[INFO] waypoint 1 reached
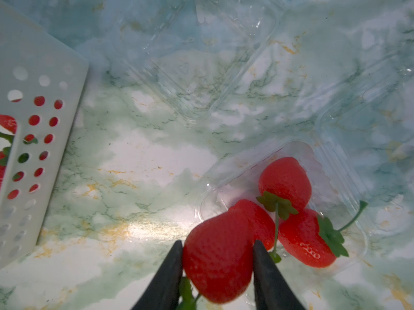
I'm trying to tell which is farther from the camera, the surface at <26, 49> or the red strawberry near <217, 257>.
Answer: The surface at <26, 49>.
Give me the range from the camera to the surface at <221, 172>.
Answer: 6 in.
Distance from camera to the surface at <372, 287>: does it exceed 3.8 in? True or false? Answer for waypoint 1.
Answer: True.
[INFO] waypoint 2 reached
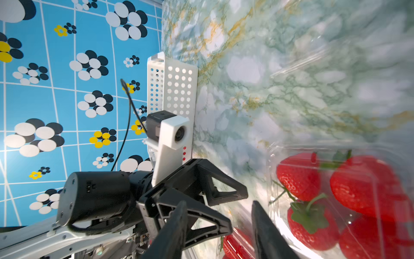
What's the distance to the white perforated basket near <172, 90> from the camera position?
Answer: 12 in.
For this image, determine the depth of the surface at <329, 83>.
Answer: 5 in.
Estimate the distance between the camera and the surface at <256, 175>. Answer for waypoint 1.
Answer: 6 in.
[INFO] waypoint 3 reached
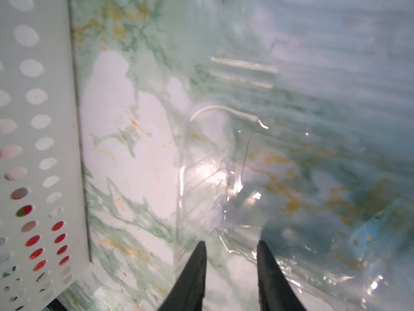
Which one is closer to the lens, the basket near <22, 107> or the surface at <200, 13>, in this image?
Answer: The surface at <200, 13>.
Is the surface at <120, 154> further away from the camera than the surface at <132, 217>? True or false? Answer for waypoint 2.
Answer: True.
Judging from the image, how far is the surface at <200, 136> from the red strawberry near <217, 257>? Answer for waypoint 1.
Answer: 4 in.
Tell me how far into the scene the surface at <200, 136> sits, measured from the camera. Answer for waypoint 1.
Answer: 6 in.
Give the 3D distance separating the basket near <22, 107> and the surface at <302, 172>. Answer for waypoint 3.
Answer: 6 in.
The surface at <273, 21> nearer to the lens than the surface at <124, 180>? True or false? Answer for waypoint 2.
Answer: True.
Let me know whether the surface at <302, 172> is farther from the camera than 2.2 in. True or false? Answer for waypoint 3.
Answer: True.
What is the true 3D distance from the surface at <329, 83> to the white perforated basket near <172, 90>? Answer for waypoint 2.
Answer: 11 in.
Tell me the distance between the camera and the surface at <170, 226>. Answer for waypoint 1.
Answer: 7 in.
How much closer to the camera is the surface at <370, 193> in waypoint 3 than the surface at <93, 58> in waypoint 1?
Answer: 4 in.
